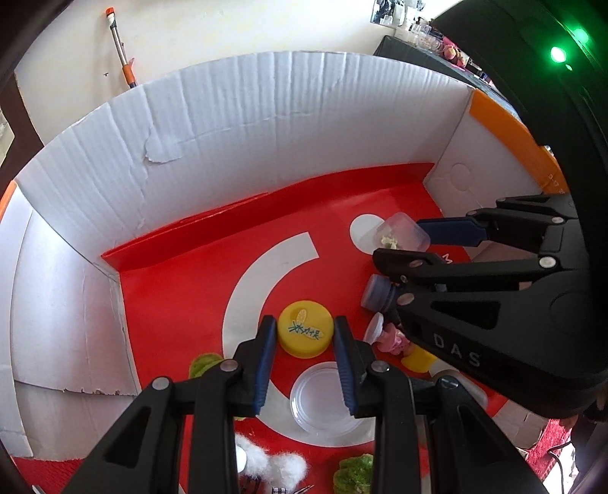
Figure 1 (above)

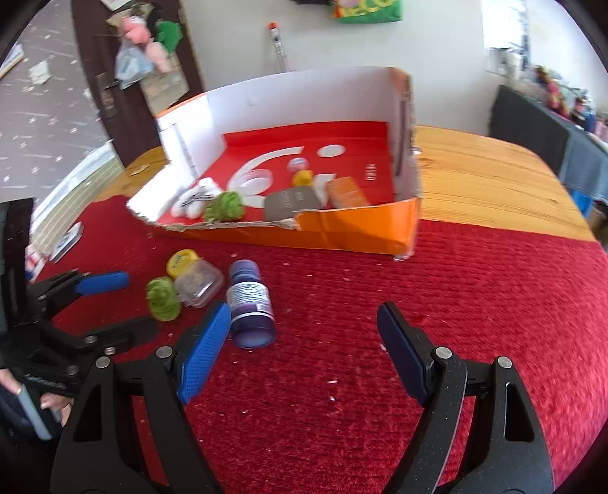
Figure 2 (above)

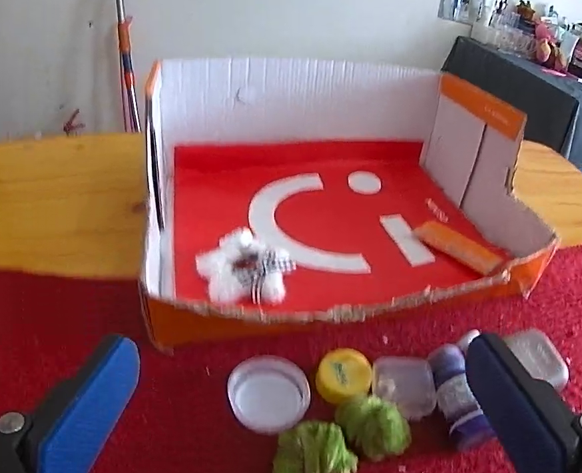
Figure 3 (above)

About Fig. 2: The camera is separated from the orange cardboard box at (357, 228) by 14.6 centimetres.
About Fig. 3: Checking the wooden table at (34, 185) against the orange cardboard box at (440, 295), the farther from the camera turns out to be the wooden table.
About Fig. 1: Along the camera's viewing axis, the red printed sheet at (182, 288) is 13.2 centimetres out.
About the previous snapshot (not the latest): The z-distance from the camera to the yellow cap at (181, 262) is 18.3 centimetres.
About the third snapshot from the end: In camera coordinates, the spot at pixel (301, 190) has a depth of 15.1 centimetres.
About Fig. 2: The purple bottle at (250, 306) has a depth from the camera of 13.7 centimetres.
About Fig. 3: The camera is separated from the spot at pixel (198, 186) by 35.5 centimetres.
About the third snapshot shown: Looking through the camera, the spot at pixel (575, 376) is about 21.6 centimetres away.
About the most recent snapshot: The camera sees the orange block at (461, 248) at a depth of 29.5 centimetres.
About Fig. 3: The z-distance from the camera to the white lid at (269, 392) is 20.4 centimetres.
